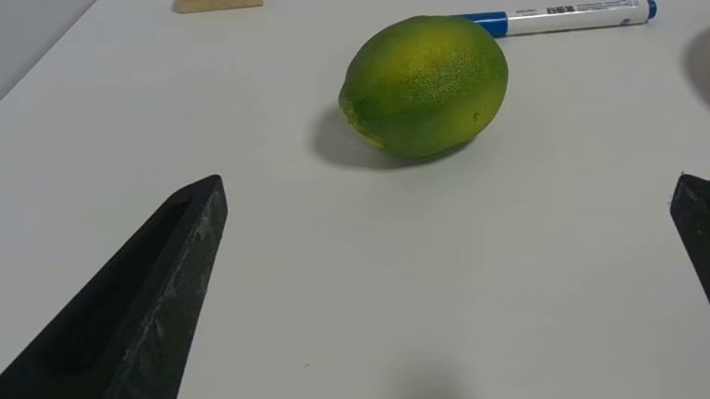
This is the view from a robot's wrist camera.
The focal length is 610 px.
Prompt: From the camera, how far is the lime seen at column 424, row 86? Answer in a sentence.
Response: In camera coordinates, the lime seen at column 424, row 86 has a depth of 28.4 centimeters.

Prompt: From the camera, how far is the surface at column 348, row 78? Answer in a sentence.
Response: In camera coordinates, the surface at column 348, row 78 has a depth of 30.2 centimeters.

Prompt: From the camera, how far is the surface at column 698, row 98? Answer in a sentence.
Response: In camera coordinates, the surface at column 698, row 98 has a depth of 34.9 centimeters.

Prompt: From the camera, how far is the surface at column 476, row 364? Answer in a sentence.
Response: In camera coordinates, the surface at column 476, row 364 has a depth of 23.4 centimeters.

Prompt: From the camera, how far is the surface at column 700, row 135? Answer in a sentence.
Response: In camera coordinates, the surface at column 700, row 135 has a depth of 32.4 centimeters.

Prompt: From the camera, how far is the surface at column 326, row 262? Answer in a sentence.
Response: In camera coordinates, the surface at column 326, row 262 has a depth of 27.7 centimeters.

